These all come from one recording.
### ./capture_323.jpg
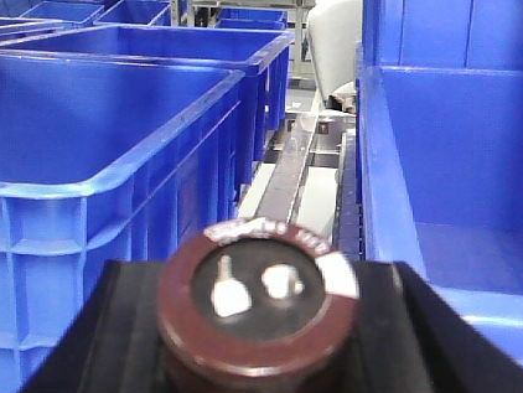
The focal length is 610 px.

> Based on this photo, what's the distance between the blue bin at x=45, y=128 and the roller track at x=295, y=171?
12.5 in
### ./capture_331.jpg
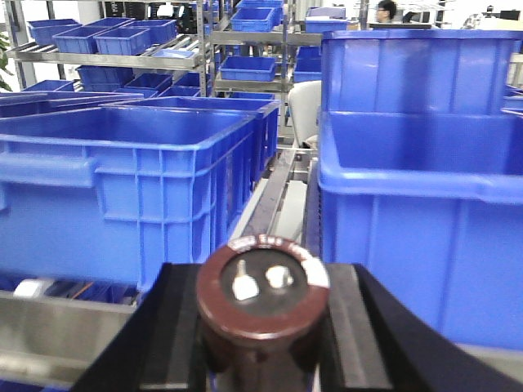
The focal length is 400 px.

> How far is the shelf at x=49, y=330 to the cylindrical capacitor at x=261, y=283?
15.2 in
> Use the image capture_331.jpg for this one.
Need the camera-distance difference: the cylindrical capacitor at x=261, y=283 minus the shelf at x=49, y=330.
-12.0 in
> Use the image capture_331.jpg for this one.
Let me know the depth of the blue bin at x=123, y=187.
16.2 in
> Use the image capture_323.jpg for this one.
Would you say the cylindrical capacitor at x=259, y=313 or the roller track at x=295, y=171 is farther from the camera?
the roller track
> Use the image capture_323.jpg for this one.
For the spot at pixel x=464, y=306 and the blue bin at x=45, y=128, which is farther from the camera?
the blue bin at x=45, y=128
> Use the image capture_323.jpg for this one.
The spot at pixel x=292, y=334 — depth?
3.3 in
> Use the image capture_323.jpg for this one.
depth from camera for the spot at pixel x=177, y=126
14.9 in
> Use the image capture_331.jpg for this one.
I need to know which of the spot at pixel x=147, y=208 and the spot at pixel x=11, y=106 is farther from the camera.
the spot at pixel x=11, y=106
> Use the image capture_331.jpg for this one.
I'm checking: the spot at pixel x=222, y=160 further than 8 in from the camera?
yes
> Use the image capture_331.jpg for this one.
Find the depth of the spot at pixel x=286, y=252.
3.7 in
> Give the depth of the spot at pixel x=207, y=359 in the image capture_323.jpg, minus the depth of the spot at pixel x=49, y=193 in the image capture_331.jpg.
-13.5 in
